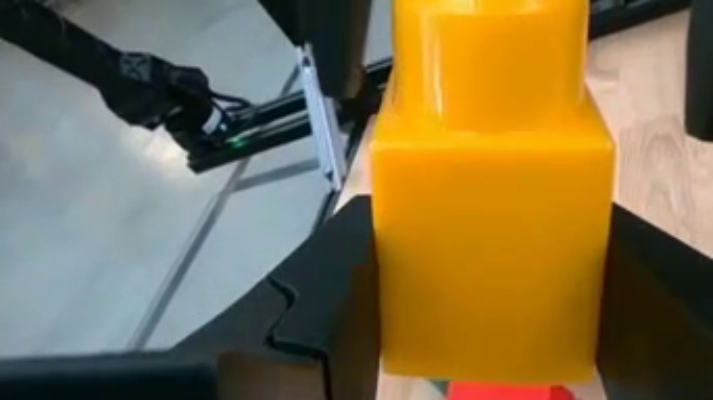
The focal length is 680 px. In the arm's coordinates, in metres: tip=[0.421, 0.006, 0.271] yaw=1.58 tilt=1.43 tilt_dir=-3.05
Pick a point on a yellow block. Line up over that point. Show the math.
Yellow block: at (493, 157)
Where the gripper would land: (485, 224)
Error right in the picture ≈ 0.010 m
Error up in the picture ≈ -0.014 m, after correcting for the viewing angle (in raw pixels, the point is above the landing spot)
Picture right, in the arm's axes = (cos(yaw), sin(yaw)) = (cos(1.58), sin(1.58)) = (-0.009, 1.000)
Picture up, in the arm's axes = (-sin(yaw), cos(yaw)) = (-1.000, -0.009)
Move = error right × picture right + error up × picture up = 0.010 × (-0.009, 1.000) + (-0.014) × (-1.000, -0.009) = (0.014, 0.010) m
New position = tip + move = (0.421, 0.006) + (0.014, 0.010) = (0.435, 0.016) m
Length of the move = √(0.014² + 0.010²) = 0.017 m
Already lined up (within 0.02 m)? 0.017 < 0.02, so yes
